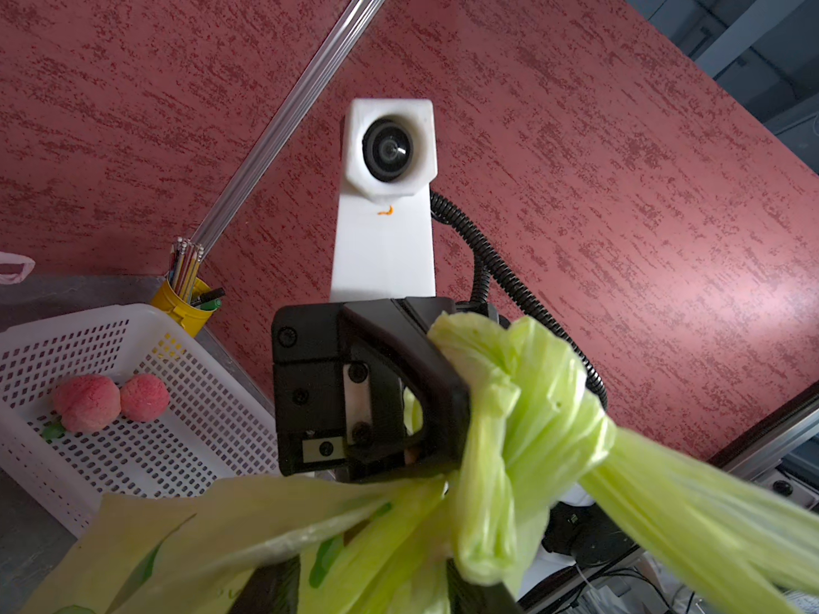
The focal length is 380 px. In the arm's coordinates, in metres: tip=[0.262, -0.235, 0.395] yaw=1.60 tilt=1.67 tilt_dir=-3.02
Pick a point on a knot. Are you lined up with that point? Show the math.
Knot: pixel (532, 428)
Where the gripper would land if it went straight down: (373, 544)
Gap right in the picture ≈ 0.000 m
Gap up in the picture ≈ -0.008 m, ignoring height (the point only appears above the landing spot because of the viewpoint)
Picture right, in the arm's axes = (cos(yaw), sin(yaw)) = (cos(1.60), sin(1.60)) = (-0.029, 1.000)
Picture up, in the arm's axes = (-sin(yaw), cos(yaw)) = (-1.000, -0.029)
Move = gap right · picture right + gap up · picture up = 0.000 · (-0.029, 1.000) + (-0.008) · (-1.000, -0.029) = (0.008, 0.000) m
Goal = tip + move = (0.262, -0.235) + (0.008, 0.000) = (0.270, -0.235) m
Length of the move = √(0.008² + 0.000²) = 0.008 m
Lined up (within 0.02 m)? 0.008 < 0.02, so yes
